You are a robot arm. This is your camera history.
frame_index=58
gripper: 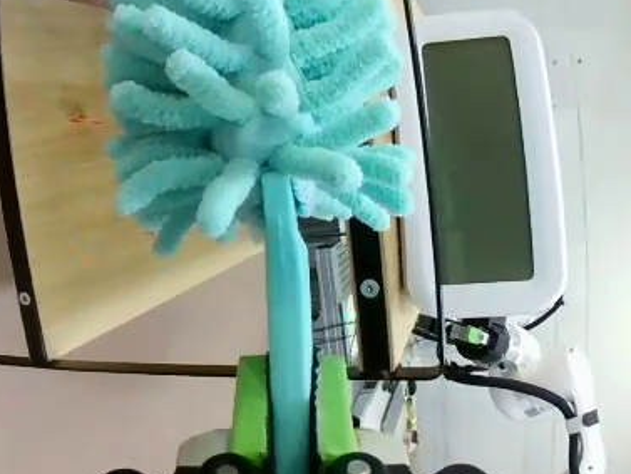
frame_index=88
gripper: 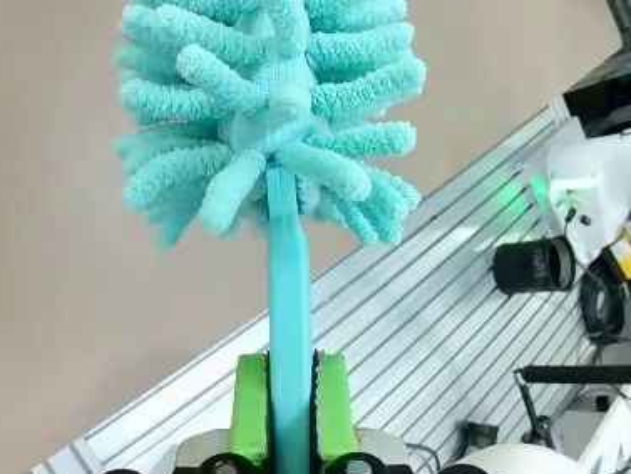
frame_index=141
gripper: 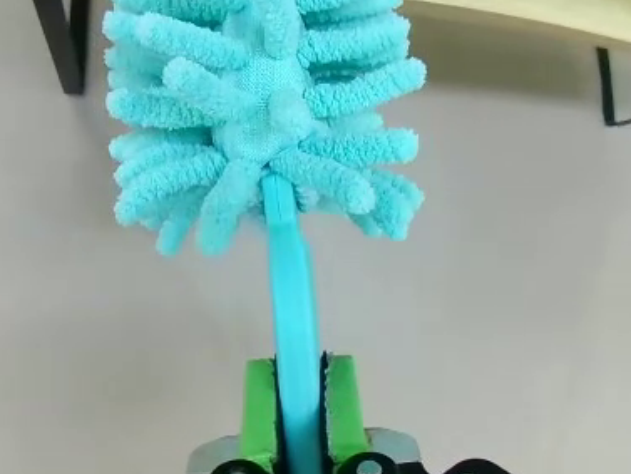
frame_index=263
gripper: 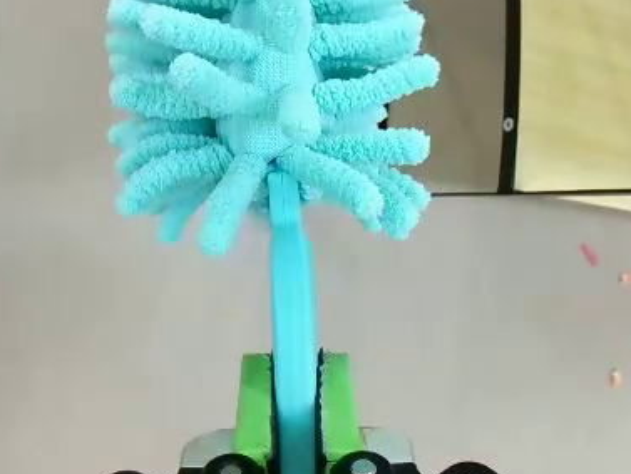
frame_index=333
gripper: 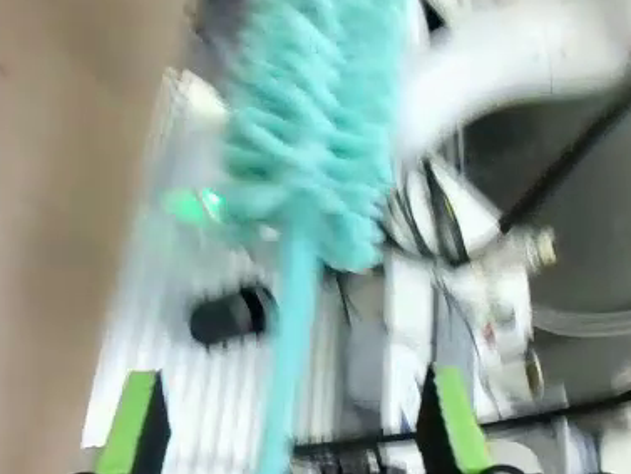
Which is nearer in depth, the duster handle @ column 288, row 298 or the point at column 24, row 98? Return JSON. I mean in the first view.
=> {"estimate": "duster handle @ column 288, row 298"}
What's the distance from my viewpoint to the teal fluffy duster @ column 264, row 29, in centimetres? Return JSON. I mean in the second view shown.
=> {"estimate_cm": 13}
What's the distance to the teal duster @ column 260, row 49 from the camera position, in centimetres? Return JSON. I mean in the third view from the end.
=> {"estimate_cm": 11}
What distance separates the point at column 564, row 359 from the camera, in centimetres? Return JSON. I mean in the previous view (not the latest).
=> {"estimate_cm": 56}
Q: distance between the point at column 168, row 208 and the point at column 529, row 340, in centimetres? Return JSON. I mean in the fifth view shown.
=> {"estimate_cm": 91}
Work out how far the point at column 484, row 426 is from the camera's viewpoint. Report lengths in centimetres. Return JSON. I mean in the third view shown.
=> {"estimate_cm": 42}
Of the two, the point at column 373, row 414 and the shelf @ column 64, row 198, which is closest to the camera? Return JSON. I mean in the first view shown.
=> {"estimate": "shelf @ column 64, row 198"}
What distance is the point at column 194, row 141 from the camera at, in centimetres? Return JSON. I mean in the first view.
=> {"estimate_cm": 14}
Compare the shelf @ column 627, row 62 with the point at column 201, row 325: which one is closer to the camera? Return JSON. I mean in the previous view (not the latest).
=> {"estimate": "shelf @ column 627, row 62"}
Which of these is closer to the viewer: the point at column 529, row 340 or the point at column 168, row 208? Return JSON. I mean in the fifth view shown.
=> {"estimate": "point at column 168, row 208"}
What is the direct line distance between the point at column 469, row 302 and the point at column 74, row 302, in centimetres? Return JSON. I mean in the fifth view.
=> {"estimate_cm": 85}
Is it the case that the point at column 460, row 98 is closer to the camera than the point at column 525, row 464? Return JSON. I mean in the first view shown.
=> {"estimate": true}
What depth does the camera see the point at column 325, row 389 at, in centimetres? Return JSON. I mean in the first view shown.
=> {"estimate_cm": 13}
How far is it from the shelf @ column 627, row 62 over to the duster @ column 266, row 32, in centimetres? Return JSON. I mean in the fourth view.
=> {"estimate_cm": 32}
